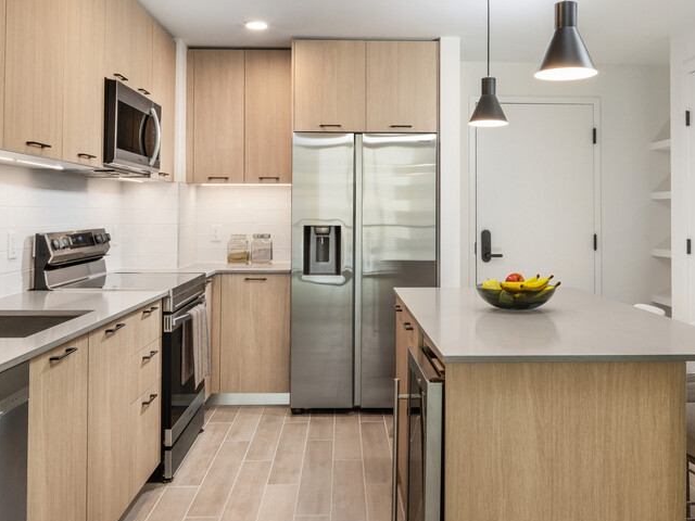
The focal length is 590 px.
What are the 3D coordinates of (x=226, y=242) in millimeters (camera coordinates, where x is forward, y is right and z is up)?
(4471, -905, 136)

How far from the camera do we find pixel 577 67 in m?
1.95

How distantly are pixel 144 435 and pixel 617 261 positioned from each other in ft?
12.0

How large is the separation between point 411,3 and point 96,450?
273 cm

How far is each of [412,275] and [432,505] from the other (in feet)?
7.75

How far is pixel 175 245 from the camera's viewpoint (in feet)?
13.2

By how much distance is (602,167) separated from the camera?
4.54 meters

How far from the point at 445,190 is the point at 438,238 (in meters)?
0.32

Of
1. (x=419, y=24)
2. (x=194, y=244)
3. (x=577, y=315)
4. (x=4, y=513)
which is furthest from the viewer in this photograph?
(x=194, y=244)

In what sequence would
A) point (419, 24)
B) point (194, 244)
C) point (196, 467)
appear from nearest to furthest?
point (196, 467) → point (419, 24) → point (194, 244)

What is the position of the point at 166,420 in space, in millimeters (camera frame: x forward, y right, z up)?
(2906, -870, -772)

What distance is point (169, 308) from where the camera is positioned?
289 centimetres

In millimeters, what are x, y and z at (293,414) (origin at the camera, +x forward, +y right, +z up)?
(3935, -351, -1013)

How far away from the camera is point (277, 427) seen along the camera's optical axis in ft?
12.0

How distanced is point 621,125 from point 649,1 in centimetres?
142

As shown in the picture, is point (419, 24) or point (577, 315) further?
point (419, 24)

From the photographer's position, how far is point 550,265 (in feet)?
15.0

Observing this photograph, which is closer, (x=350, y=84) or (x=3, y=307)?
(x=3, y=307)

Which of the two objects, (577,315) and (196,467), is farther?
(196,467)

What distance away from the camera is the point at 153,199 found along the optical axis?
159 inches

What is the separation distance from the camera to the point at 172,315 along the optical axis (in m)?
2.91

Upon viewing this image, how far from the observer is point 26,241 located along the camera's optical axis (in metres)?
2.79

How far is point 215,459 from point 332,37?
106 inches
